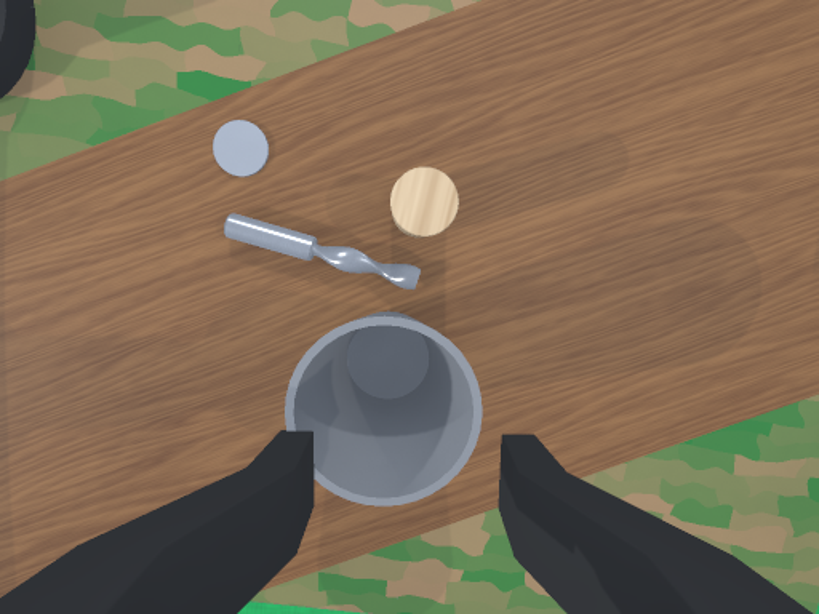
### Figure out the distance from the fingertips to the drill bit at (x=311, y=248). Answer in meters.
0.133 m

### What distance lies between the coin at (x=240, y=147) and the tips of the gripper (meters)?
0.176 m

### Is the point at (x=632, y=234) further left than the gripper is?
no

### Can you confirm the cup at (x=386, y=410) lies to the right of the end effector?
no

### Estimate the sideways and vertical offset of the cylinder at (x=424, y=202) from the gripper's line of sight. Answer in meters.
right 0.006 m, up 0.071 m

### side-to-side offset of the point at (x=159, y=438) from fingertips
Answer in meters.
left 0.127 m

